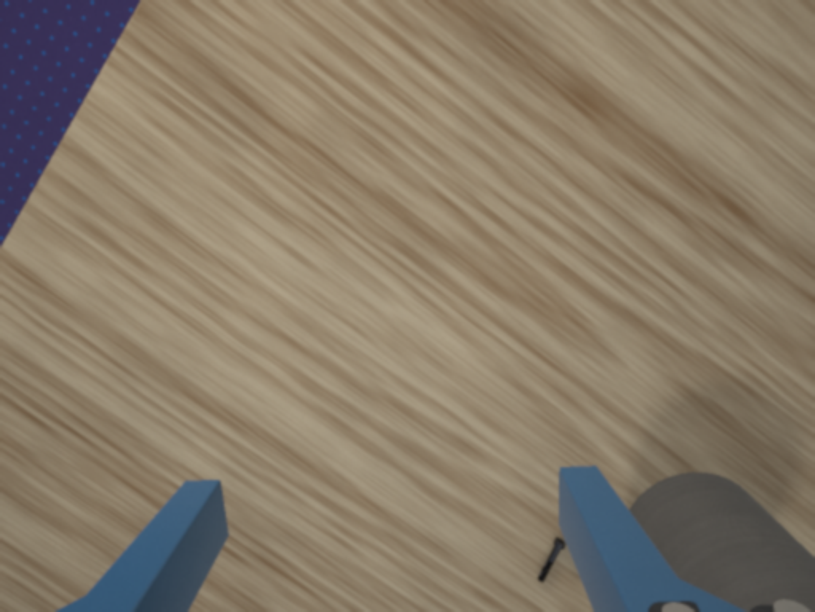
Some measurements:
Projected onto the approach axis, the distance from the fingertips to the point at (116, 230) comes to 0.149 m.
The left/right displacement of the bolt relative to the tool tip is 0.075 m right.
Between the point at (774, 558) and the point at (807, 399), the closer to the fingers is the point at (774, 558).
Along its own axes, the gripper should go toward the point at (116, 230) by 0.138 m left and 0.046 m up.
Only counting the approach direction, the bolt is forward of the fingertip plane by 0.133 m.
